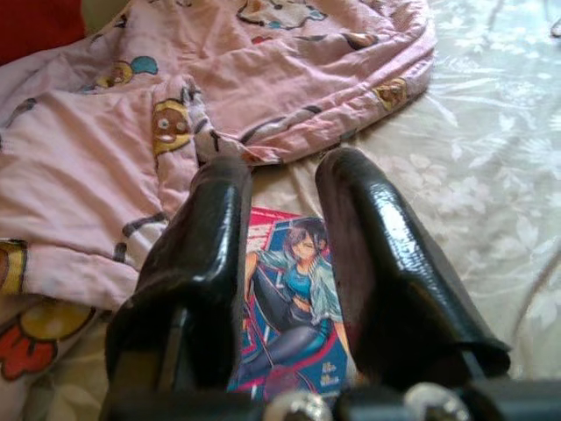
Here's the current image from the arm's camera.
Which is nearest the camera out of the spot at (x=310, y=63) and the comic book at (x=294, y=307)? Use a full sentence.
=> For the spot at (x=310, y=63) versus the comic book at (x=294, y=307), closer to the camera is the comic book at (x=294, y=307).
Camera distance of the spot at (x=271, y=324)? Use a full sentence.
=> The range from the camera to the spot at (x=271, y=324) is 324 millimetres.
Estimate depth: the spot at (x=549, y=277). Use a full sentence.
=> The distance between the lens and the spot at (x=549, y=277) is 377 millimetres.
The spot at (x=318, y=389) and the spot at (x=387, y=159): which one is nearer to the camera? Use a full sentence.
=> Looking at the spot at (x=318, y=389) and the spot at (x=387, y=159), the camera sits closer to the spot at (x=318, y=389).
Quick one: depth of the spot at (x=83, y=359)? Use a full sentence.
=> The spot at (x=83, y=359) sits 314 millimetres from the camera.
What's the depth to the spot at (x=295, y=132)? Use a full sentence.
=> From the viewpoint of this photo, the spot at (x=295, y=132) is 471 millimetres away.
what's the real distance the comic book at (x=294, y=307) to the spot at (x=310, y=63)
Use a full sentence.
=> A straight line from the comic book at (x=294, y=307) to the spot at (x=310, y=63) would be 388 millimetres long.
